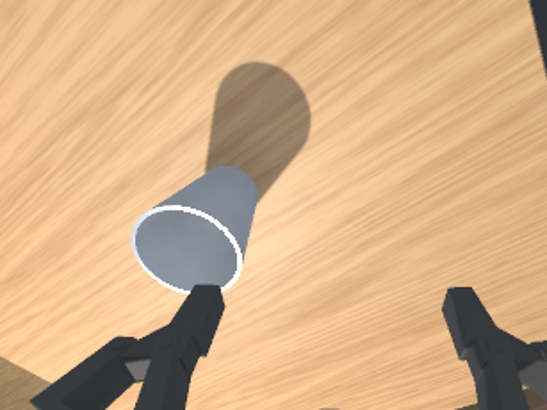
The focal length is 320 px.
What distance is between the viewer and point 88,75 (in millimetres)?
321

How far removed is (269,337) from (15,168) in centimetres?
32.6

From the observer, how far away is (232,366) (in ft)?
1.541

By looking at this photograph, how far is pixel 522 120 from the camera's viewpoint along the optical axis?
256 millimetres

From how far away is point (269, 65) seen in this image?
0.285 meters

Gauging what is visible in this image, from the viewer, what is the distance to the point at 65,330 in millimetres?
486

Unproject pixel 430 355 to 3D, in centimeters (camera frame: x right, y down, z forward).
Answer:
(22.5, 21.5, 39.4)

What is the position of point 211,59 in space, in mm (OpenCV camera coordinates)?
(-43, -110, 294)

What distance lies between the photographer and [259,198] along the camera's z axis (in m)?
0.339

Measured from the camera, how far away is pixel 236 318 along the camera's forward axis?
422 mm

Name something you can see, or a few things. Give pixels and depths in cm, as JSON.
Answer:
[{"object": "cup", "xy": [195, 239], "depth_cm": 30.6}]

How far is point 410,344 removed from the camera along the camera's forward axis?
391mm
